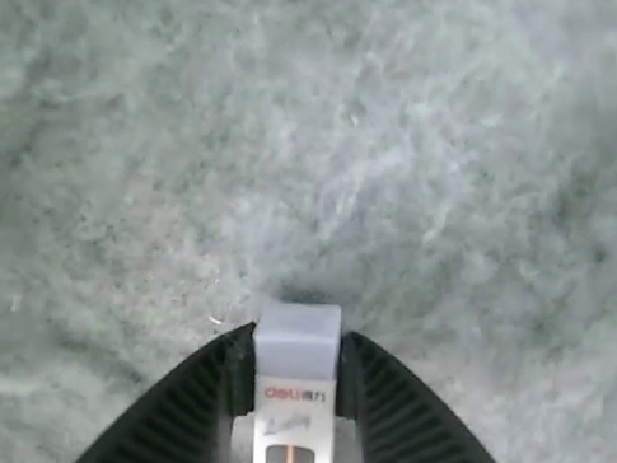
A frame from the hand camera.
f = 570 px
* **distance from camera to the small eraser near <291, 439>:** 12.4 cm
* **the spot at <571, 363> distance from lens:** 13.6 cm
* **camera-to-spot at <267, 36> distance:** 11.7 cm
* **the spot at <387, 338> range from camera:** 13.6 cm
* **farther item, the spot at <403, 50> vs the spot at <181, 332>:** the spot at <181, 332>
* **distance camera to the spot at <317, 148>:** 12.3 cm
* **the spot at <216, 276> distance to camera:** 13.3 cm
